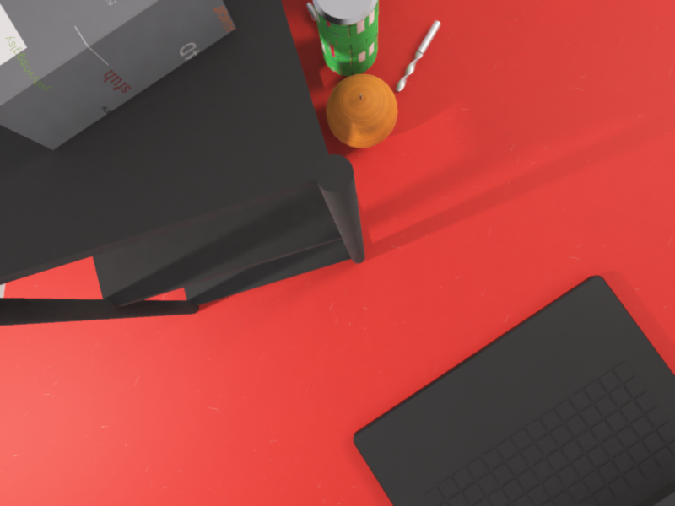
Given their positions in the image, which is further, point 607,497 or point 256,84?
point 607,497

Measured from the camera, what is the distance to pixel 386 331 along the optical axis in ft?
1.911

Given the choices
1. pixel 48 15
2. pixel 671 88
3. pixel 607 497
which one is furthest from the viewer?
pixel 671 88

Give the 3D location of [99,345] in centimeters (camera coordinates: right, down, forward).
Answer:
(-28.4, 11.0, 60.3)

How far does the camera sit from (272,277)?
23.02 inches

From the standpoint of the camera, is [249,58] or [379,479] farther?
[379,479]

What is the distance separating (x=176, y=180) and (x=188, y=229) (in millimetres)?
196

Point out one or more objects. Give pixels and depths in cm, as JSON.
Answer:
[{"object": "can", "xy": [348, 34], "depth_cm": 51.5}]

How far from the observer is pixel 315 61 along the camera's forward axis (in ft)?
2.036

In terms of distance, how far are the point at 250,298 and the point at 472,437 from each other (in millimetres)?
294

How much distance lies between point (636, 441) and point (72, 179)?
0.590m

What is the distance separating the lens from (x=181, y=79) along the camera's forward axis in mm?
220

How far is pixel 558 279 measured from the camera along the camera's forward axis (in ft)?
1.888

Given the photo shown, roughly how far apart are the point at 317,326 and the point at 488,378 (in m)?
0.199

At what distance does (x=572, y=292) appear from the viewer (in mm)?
561

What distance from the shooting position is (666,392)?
54.4 cm

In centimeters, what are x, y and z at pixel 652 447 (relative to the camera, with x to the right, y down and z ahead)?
(33.6, 20.7, 53.9)

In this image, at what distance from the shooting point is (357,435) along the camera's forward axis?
22.11 inches
